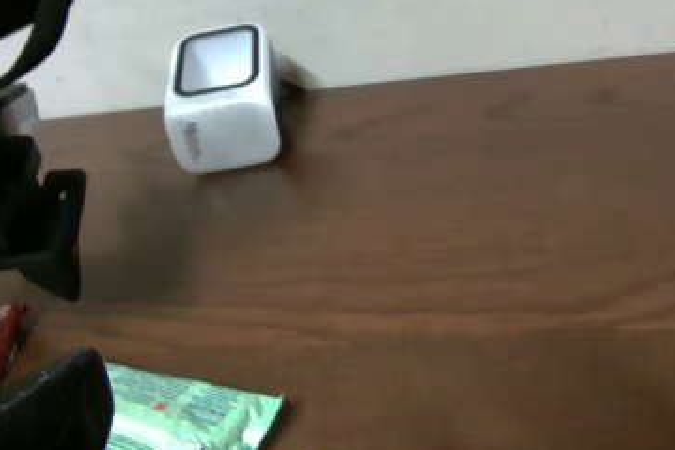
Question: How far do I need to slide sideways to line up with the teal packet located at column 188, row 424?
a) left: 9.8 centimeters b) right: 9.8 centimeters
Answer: a

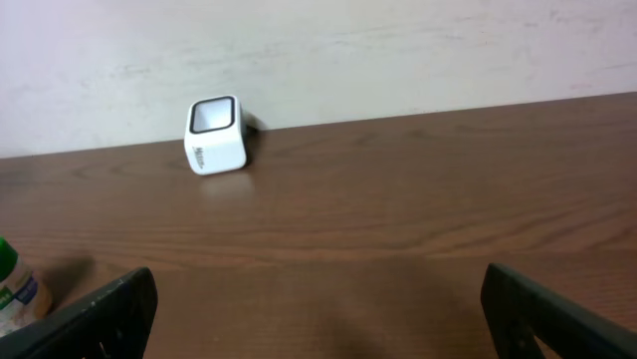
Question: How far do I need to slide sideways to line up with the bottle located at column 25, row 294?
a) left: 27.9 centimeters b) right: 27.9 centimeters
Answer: a

